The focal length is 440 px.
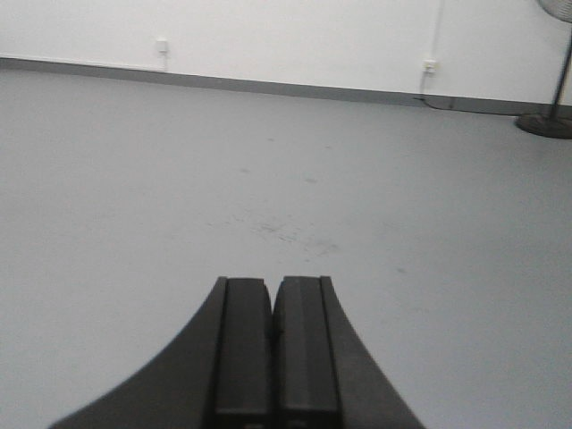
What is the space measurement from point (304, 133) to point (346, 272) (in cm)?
135.0

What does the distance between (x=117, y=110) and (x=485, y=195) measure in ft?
7.67

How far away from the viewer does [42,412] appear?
3.406ft

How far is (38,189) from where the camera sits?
200.4 centimetres

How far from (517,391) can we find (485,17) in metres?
2.56

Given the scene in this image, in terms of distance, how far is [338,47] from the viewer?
3.21m

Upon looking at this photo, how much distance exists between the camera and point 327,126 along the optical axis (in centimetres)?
283.5

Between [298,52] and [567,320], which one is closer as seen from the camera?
[567,320]

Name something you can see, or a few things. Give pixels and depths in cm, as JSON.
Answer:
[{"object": "grey floor", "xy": [134, 180], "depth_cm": 211.1}]

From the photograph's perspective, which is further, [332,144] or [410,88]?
[410,88]

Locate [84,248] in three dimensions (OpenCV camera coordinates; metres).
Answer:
(-0.696, 0.193, 1.615)

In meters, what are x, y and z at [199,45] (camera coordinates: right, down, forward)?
(-0.590, -1.166, 3.442)

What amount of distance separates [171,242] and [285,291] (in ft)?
5.15

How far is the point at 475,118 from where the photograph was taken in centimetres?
303.5

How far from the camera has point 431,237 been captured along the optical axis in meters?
1.73

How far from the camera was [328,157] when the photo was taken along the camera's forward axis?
7.853 ft

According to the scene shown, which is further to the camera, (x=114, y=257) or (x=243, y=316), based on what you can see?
(x=114, y=257)

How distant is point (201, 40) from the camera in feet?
11.23
